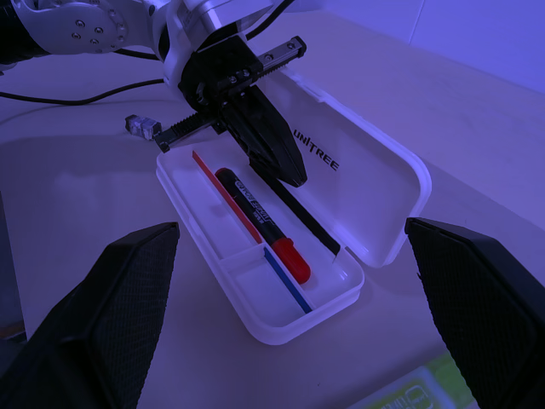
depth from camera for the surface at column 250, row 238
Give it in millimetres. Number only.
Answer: 255
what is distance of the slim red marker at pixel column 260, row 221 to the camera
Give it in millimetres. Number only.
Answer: 250
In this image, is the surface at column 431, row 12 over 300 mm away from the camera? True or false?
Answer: true
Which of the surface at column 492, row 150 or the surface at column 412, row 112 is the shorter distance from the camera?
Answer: surface at column 492, row 150
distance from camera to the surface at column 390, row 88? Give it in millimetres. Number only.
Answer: 530
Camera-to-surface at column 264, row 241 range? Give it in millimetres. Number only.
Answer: 241
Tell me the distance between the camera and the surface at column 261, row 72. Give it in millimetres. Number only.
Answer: 221
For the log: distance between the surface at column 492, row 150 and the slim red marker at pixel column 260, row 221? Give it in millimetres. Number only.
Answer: 330
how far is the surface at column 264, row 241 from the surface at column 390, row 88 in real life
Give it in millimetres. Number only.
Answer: 409
